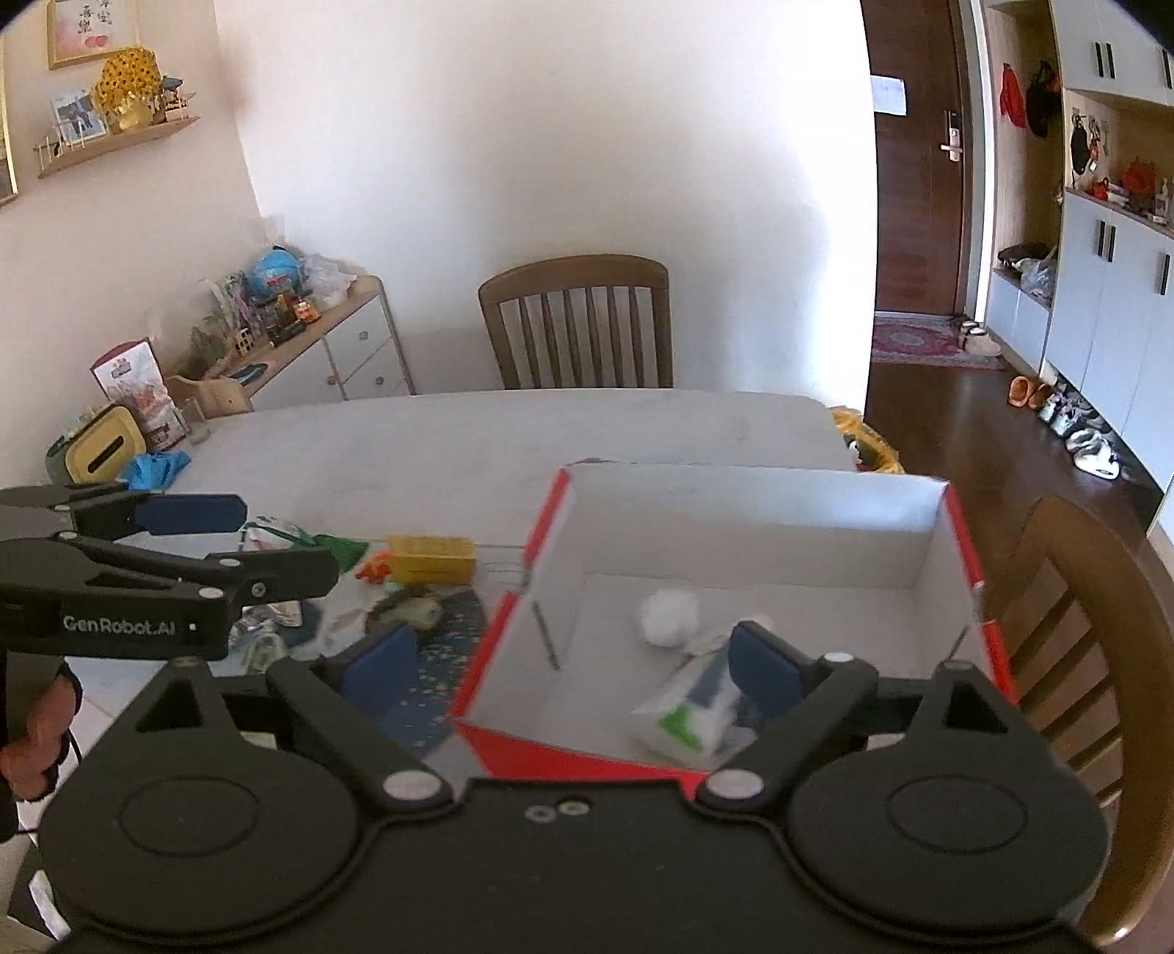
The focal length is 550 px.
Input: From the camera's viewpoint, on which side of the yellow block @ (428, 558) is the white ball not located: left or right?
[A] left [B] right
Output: [A] left
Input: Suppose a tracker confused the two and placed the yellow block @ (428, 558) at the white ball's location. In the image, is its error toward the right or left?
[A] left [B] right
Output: [B] right
